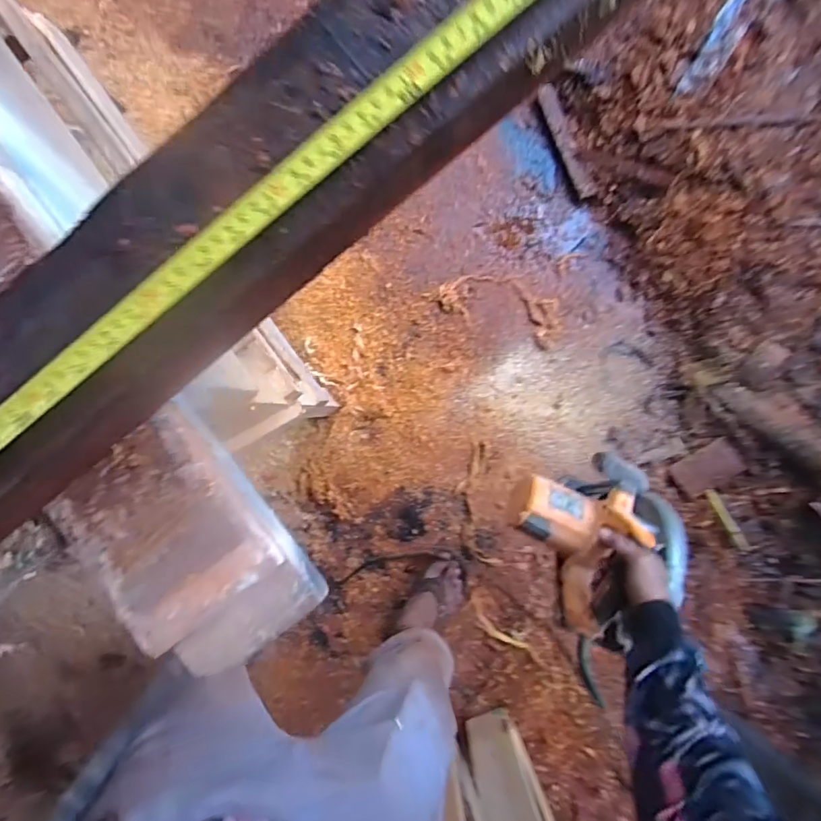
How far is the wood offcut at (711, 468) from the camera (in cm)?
109.3
